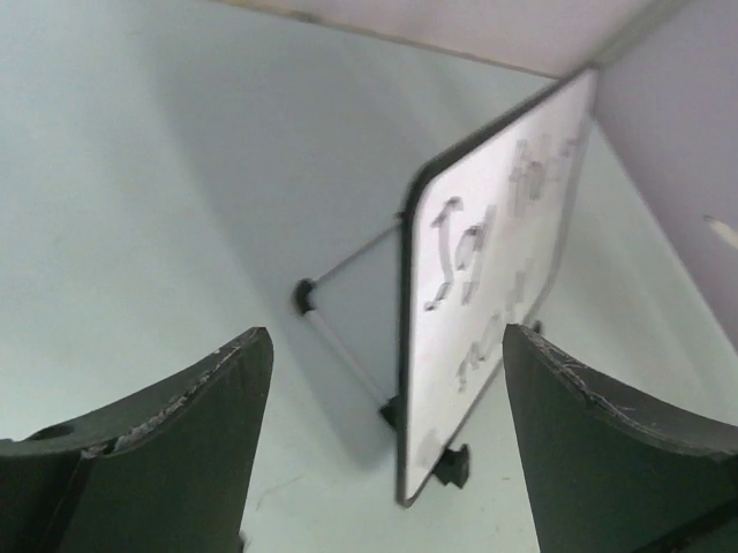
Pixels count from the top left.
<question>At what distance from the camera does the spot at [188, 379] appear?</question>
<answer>That's 0.101 m.</answer>
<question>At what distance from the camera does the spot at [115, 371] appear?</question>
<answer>That's 0.266 m.</answer>
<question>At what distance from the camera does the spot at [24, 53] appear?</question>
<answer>That's 0.325 m.</answer>
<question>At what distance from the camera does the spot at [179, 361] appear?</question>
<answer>That's 0.287 m.</answer>
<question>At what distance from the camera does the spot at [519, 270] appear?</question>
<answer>That's 0.348 m.</answer>
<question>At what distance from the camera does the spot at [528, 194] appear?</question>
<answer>That's 0.308 m.</answer>
